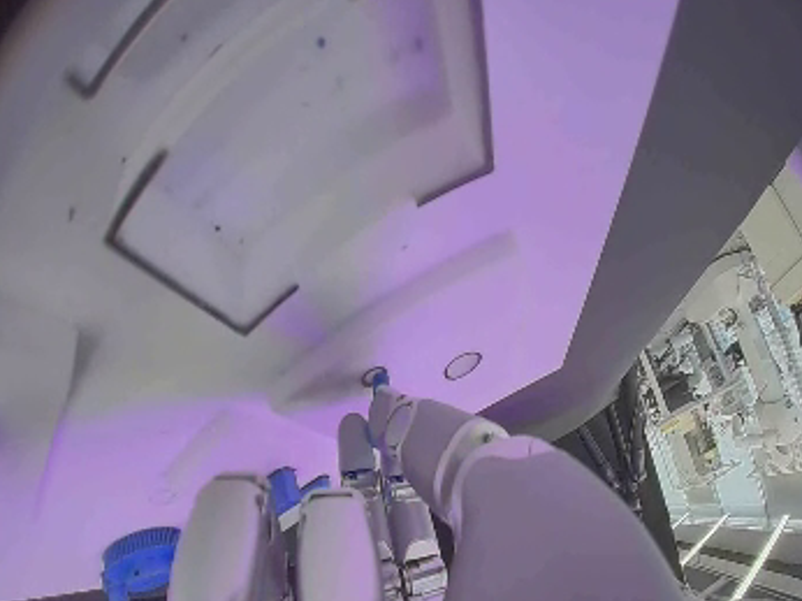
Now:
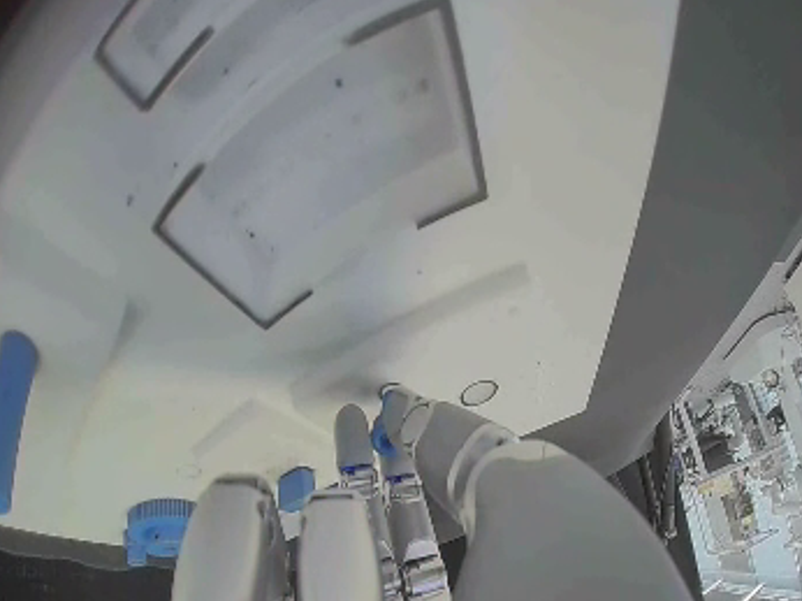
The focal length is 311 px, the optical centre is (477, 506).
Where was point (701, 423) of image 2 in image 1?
[660, 363]
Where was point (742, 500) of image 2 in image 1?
[705, 435]
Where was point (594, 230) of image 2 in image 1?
[582, 197]
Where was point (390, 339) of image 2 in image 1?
[374, 323]
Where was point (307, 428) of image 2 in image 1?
[287, 428]
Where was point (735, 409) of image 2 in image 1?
[694, 348]
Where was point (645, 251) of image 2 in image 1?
[627, 214]
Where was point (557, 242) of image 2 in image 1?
[546, 210]
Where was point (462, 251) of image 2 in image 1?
[452, 225]
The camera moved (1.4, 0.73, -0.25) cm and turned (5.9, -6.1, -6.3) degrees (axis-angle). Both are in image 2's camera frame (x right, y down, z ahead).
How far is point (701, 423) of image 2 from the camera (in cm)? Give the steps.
Match in image 1: (660, 363)
Lens distortion: too large to triangulate
Depth by eye ≈ 262.8 cm
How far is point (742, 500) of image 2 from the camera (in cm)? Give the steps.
Match in image 1: (705, 435)
Lens distortion: too large to triangulate
Depth by eye ≈ 230.6 cm
